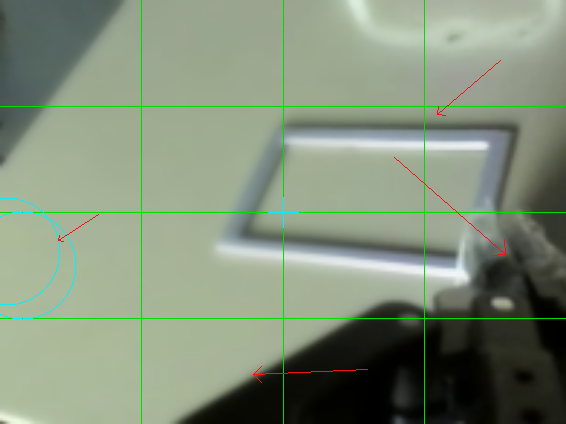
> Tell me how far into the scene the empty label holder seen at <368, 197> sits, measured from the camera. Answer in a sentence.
The z-distance from the camera to the empty label holder seen at <368, 197> is 21.2 cm.
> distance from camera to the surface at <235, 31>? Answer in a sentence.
The surface at <235, 31> sits 30.7 cm from the camera.
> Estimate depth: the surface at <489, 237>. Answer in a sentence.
The surface at <489, 237> has a depth from the camera of 15.8 cm.
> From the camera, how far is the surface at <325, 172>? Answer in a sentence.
The surface at <325, 172> has a depth from the camera of 22.7 cm.
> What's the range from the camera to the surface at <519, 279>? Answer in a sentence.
The depth of the surface at <519, 279> is 14.1 cm.
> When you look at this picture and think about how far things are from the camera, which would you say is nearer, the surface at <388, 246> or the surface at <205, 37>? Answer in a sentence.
Between the surface at <388, 246> and the surface at <205, 37>, the lens is nearest to the surface at <388, 246>.
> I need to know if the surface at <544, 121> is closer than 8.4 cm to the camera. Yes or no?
no
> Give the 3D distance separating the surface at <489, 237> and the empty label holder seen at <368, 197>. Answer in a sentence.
Measured point to point, the surface at <489, 237> and the empty label holder seen at <368, 197> are 5.9 cm apart.
